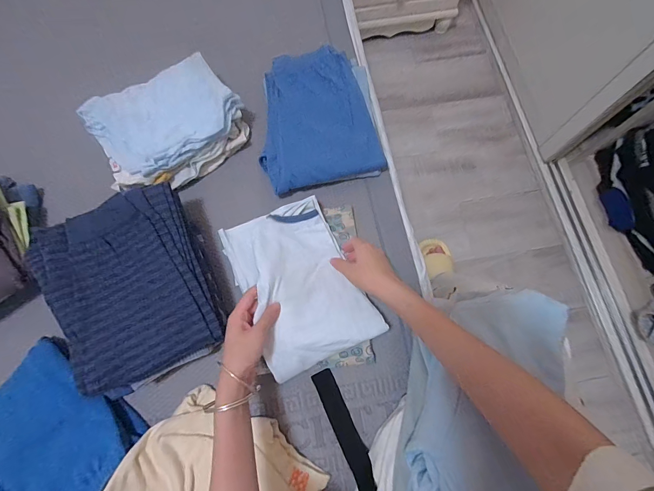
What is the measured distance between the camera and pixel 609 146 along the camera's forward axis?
3.257 feet

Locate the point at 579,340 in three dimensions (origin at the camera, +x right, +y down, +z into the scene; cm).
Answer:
(76.0, 28.6, 98.2)

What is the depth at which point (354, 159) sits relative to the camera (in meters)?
0.585

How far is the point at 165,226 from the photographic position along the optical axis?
1.565 ft

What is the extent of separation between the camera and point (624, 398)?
0.912 metres

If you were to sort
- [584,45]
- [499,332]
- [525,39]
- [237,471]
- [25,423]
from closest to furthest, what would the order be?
[237,471], [499,332], [25,423], [584,45], [525,39]

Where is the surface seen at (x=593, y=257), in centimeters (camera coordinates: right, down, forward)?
(83.6, 3.7, 102.3)

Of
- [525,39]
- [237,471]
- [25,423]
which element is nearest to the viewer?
[237,471]

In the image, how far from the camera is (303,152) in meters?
0.574

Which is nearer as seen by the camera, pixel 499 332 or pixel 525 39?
pixel 499 332

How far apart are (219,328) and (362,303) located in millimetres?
211

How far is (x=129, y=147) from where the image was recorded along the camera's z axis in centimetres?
57.8

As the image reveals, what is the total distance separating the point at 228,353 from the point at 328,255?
21.1cm

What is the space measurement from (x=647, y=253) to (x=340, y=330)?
39.36 inches

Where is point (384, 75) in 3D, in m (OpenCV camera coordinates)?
(0.226, -0.664, 1.275)

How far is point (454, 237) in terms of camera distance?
3.578 ft

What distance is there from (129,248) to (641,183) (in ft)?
4.181

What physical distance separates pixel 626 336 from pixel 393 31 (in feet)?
4.212

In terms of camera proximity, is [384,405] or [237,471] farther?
[384,405]

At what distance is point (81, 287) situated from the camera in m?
0.450

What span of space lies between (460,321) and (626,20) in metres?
1.031

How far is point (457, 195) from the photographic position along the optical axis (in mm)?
1095
